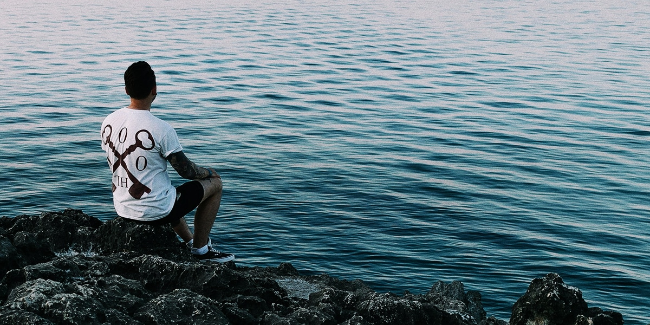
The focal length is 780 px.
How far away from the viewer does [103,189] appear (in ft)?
44.3

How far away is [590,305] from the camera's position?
9.35m

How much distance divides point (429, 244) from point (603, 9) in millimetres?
41103

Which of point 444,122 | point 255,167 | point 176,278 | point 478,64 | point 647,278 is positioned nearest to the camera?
point 176,278

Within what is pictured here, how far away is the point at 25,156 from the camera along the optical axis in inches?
601

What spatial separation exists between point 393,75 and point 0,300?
20206mm

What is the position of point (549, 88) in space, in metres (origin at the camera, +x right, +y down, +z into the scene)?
(6.64, -2.19, 23.19)

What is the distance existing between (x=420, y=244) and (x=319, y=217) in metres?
1.79

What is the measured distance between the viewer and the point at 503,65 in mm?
27312

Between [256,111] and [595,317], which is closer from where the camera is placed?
[595,317]

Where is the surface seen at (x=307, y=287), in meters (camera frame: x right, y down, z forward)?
(-0.18, 1.30, 8.17)

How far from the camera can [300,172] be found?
14.6 metres

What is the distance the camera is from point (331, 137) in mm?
17156

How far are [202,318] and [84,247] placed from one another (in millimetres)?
2919

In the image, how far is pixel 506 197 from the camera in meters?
13.3

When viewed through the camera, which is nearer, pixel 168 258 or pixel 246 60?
pixel 168 258

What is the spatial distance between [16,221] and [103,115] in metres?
10.5

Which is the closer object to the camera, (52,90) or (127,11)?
(52,90)

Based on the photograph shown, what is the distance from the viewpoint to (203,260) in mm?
7926

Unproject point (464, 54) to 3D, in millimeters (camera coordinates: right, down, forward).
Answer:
(5222, -4026, 29375)

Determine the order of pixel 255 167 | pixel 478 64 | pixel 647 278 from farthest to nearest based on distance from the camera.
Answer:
pixel 478 64 > pixel 255 167 > pixel 647 278

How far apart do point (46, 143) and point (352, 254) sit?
8.44m

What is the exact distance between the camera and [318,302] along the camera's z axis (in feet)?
21.5
